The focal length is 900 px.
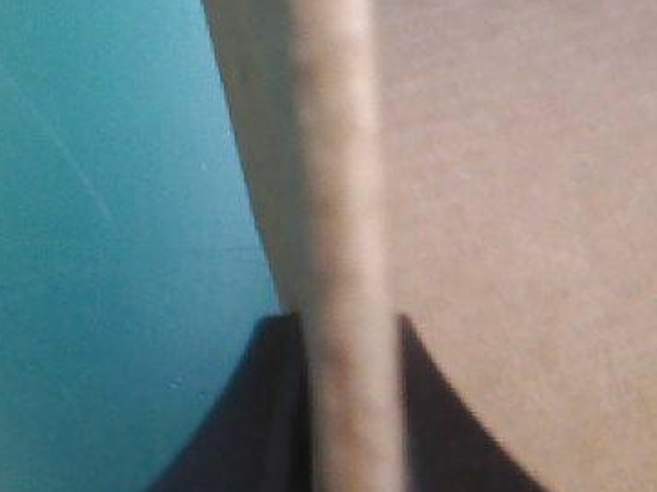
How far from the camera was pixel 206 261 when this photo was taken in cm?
29.7

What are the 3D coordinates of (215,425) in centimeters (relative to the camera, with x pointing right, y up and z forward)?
(-1.1, -1.7, 9.2)

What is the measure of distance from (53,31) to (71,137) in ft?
0.128

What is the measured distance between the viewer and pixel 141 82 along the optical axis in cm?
30.8

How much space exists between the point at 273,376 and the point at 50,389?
212 mm

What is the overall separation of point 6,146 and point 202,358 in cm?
9.9

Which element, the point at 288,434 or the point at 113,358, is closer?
the point at 288,434

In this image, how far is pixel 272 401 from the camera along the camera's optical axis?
95mm

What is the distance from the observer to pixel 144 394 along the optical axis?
29.0 cm

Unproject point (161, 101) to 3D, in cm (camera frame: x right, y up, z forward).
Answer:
(-5.8, 5.0, 30.7)

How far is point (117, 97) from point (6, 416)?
10.9 centimetres

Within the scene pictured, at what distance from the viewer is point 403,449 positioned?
8.6 cm

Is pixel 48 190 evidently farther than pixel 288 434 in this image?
Yes

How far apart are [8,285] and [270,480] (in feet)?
0.778

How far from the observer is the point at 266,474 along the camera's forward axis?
82 millimetres

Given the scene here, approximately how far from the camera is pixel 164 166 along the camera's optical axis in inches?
11.96

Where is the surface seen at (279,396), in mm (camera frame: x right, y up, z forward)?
(-5, -15, 96)

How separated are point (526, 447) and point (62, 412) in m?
0.168

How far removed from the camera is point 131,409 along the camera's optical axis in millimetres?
289

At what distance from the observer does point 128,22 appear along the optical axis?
1.019ft
